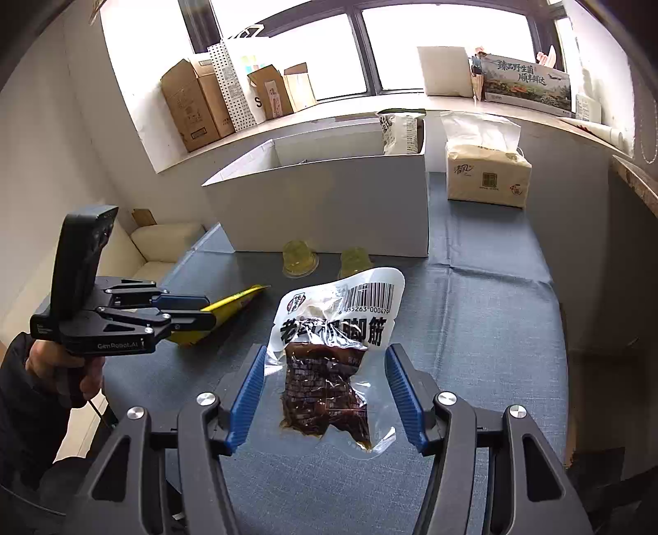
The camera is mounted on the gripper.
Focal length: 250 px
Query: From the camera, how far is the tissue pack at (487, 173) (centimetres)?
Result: 28.3
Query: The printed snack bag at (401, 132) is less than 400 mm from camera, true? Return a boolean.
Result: true
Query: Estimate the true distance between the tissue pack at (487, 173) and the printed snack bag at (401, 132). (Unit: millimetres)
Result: 139
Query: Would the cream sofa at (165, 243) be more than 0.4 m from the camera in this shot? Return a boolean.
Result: true
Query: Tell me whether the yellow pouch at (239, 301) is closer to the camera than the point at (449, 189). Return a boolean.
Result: true
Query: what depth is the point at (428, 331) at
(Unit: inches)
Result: 8.1
